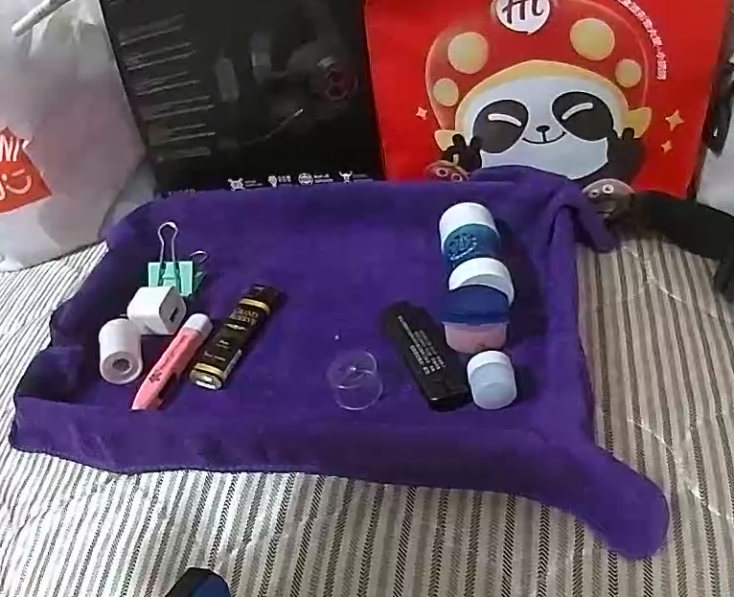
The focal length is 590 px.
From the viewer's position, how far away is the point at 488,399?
11.25 inches

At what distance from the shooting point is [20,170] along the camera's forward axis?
0.416 metres

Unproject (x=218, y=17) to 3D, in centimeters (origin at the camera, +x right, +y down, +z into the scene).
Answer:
(-11.6, -20.9, 39.3)

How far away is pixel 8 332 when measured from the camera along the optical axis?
0.453m

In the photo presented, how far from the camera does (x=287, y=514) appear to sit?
275 mm

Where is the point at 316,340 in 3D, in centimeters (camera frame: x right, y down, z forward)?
(-3.0, 2.5, 35.4)

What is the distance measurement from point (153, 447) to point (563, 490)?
0.211m

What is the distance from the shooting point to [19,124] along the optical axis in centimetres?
38.8

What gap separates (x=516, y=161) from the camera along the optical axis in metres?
0.397

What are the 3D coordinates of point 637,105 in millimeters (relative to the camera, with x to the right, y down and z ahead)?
(171, -135, 349)

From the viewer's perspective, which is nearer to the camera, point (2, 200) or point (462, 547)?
point (462, 547)

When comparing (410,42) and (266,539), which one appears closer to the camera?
(266,539)

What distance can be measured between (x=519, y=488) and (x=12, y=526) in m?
0.305

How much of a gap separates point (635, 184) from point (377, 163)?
19.5 centimetres

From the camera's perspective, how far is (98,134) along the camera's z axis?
0.455 metres

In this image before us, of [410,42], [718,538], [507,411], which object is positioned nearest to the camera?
[718,538]

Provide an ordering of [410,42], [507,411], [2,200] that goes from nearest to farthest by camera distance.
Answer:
[507,411] < [410,42] < [2,200]

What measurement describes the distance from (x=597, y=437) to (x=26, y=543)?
335 mm

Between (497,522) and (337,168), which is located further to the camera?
(337,168)

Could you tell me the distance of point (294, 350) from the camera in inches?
13.83

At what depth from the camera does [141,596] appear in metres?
0.255

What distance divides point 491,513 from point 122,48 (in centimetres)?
43.3
